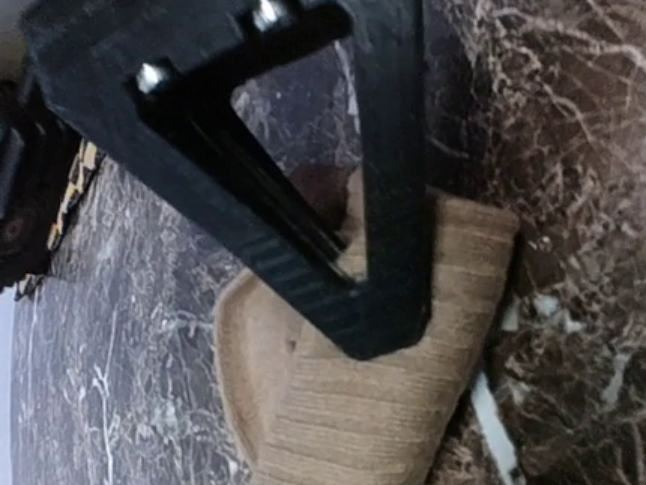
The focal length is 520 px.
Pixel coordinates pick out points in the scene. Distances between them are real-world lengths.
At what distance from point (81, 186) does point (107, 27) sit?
1.175 ft

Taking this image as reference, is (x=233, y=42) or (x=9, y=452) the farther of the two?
(x=9, y=452)

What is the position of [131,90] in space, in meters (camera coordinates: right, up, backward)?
(-0.030, 0.023, -0.074)

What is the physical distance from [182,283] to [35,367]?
31.6cm

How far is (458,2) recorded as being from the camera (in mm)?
133

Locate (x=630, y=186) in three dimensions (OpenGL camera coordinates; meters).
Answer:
(0.061, 0.011, -0.089)

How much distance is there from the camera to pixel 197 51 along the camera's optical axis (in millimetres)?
69

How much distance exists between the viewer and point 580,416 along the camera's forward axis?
8.7 cm

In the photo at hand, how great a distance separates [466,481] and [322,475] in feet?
0.110

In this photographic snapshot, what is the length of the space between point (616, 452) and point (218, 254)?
157mm

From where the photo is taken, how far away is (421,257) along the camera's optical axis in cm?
8.6

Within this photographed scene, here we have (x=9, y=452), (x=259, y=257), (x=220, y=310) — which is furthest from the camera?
(x=9, y=452)

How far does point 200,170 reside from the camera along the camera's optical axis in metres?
0.082

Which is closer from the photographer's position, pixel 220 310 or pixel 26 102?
pixel 26 102

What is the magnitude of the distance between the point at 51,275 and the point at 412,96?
44.4cm

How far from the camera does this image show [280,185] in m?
0.103

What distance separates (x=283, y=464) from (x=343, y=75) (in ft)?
0.399

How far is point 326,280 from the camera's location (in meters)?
0.090

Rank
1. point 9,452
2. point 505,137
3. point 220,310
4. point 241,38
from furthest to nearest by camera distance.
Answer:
point 9,452, point 220,310, point 505,137, point 241,38

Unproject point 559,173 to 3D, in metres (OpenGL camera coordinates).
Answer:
(0.050, 0.015, -0.102)

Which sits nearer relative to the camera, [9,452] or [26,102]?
[26,102]

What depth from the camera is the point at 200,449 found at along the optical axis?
0.184 m

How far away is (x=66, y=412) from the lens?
32.8cm
